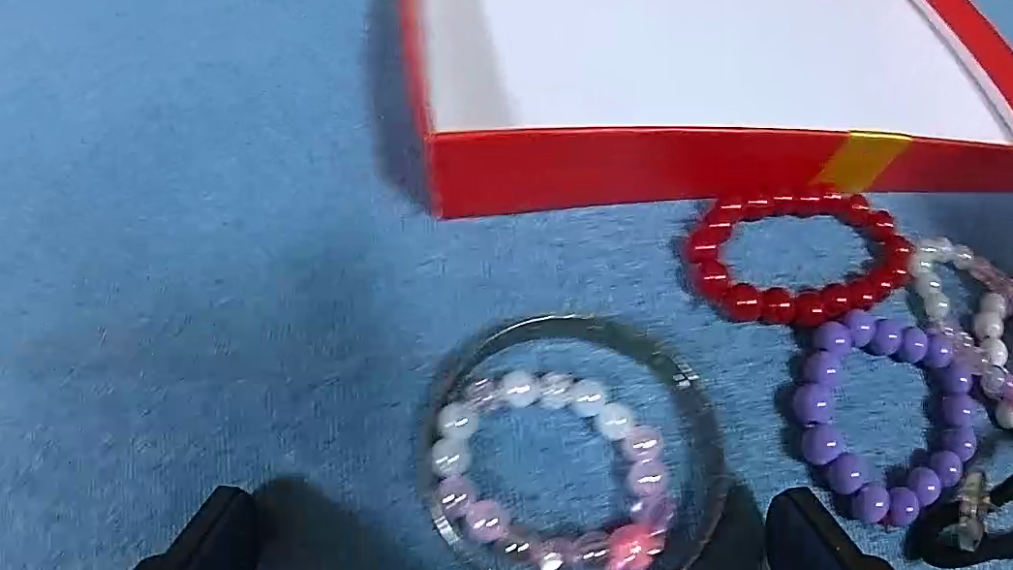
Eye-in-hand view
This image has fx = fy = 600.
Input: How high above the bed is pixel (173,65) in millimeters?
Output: It's 0 millimetres up.
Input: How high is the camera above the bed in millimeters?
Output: The camera is at 119 millimetres.
